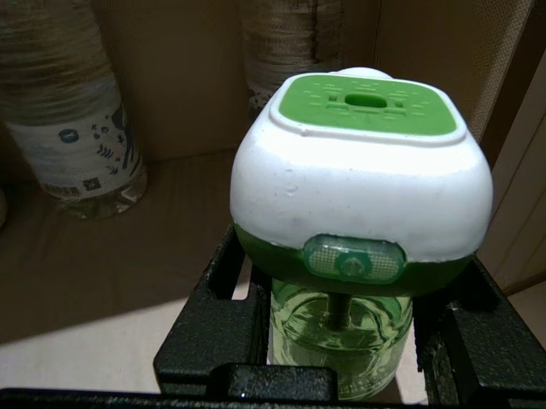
[request] the depth at the spot at pixel x=231, y=91?
[reply] Seen from the camera, the spot at pixel x=231, y=91 lies at a depth of 29.5 cm.
[request] Need depth of the spot at pixel x=139, y=386 from the camera.
[reply] The distance between the lens and the spot at pixel x=139, y=386 is 18.3 cm.
[request] Depth to the spot at pixel x=6, y=381, please.
[reply] The estimated depth of the spot at pixel x=6, y=381 from the camera is 19.5 cm.
[request] Need depth of the spot at pixel x=132, y=225 from the camera.
[reply] The spot at pixel x=132, y=225 appears at a camera distance of 27.9 cm.
[request] Quick sanity check: the spot at pixel x=156, y=103 more than 22 cm out from the camera? Yes or no?
[reply] Yes.
